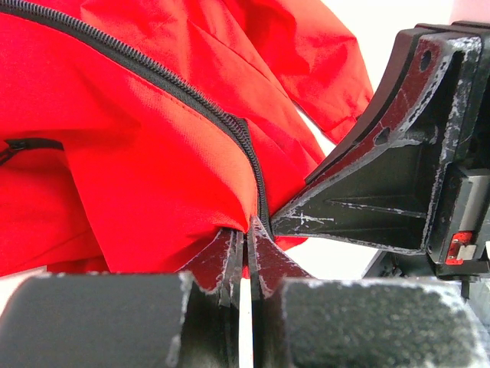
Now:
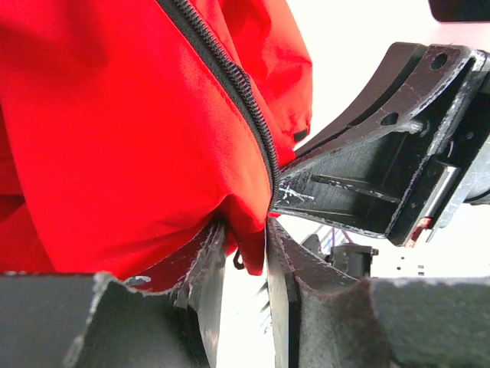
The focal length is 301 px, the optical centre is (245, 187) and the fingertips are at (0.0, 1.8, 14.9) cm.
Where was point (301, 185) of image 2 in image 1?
[315, 210]
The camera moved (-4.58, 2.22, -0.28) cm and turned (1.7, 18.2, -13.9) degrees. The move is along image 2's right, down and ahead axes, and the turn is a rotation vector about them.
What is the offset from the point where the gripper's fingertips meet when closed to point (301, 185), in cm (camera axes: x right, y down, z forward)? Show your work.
In image 1: (315, 210)
Lens distortion: small
With the camera's turn undone = (315, 210) rotated by (-1.7, -18.2, 13.9) degrees = (211, 223)
Disparity in x = 211 - 301 = -90 px
Pixels from centre = 211 - 245 = -34 px
Depth = (focal length × move right - pixels from centre × move ahead) / disparity = (301 × (-4.58) - (-34) × (-0.28)) / (-90) = (-1378.58 - 9.52) / (-90) = -1388.1 / (-90) = 15.4 cm
Right of the camera = (x - centre x) × depth / focal length = (301 - 245) × 15.4 / 301 = 2.9 cm
Down from the camera = (y - centre y) × depth / focal length = (185 - 187) × 15.4 / 301 = -0.1 cm
Offset = (right, down, depth) - fingertips = (2.9, -0.1, 15.4) - (0.0, 1.8, 14.9) = (2.9, -1.9, 0.5) cm
Between the fingers? no
